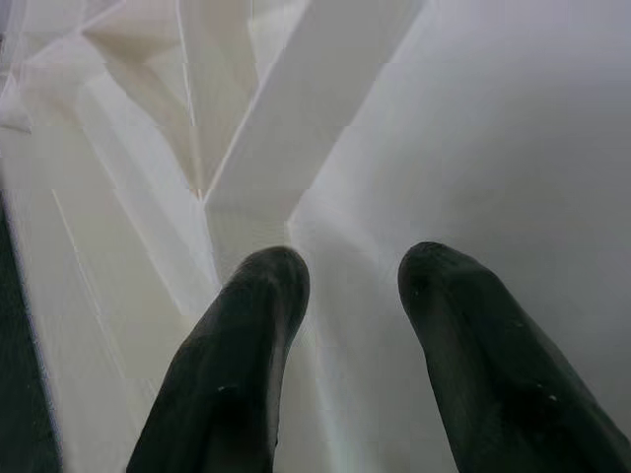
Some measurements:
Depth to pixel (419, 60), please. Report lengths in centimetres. 12.3cm or so.
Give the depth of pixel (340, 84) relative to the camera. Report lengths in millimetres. Maybe 124mm.
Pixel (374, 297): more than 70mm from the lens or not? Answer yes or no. yes
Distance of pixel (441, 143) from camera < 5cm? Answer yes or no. no
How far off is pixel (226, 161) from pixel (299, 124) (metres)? They're about 0.026m apart.
